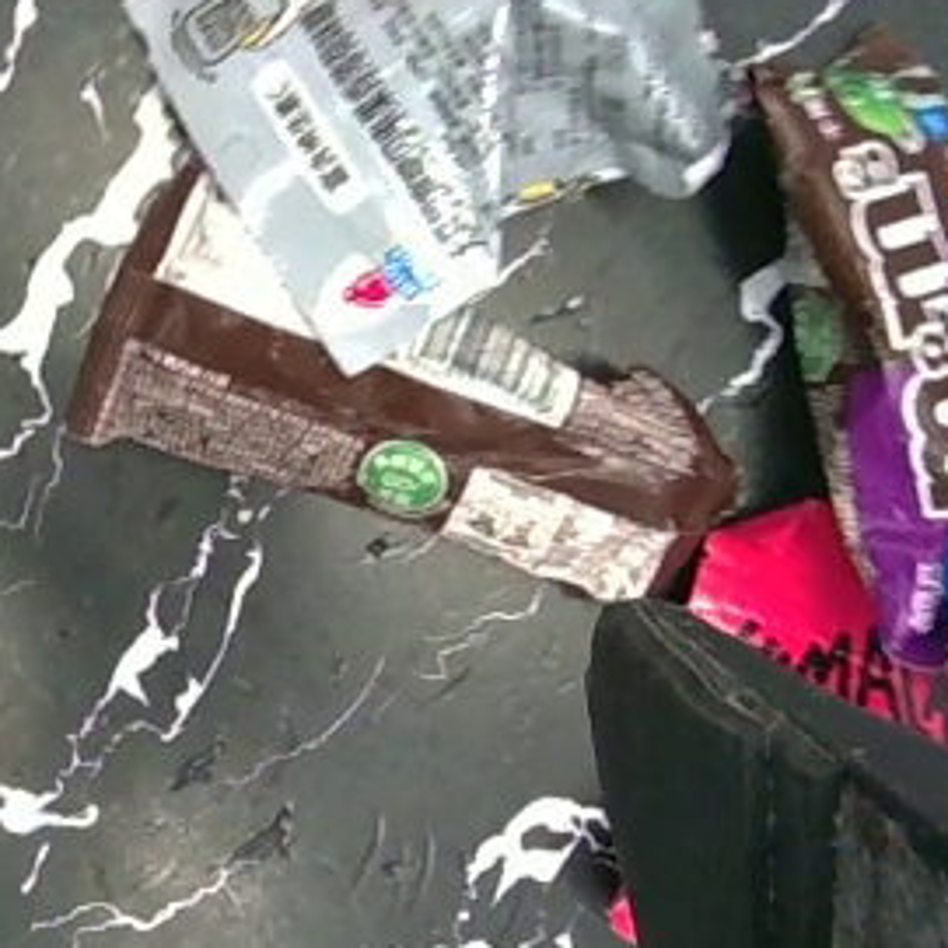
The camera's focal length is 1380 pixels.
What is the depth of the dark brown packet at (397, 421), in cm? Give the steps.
Actual span ≈ 12.2 cm
Opposite edges: (113, 291), (692, 556)
Span in pixels = √((692 - 113)² + (556 - 291)²) = 637 px
Depth = focal length · actual span / span in pixels = 1380 · 12.2 / 637 = 26.4 cm
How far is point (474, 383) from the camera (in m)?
0.247
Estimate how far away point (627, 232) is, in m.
0.282
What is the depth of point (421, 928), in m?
0.290
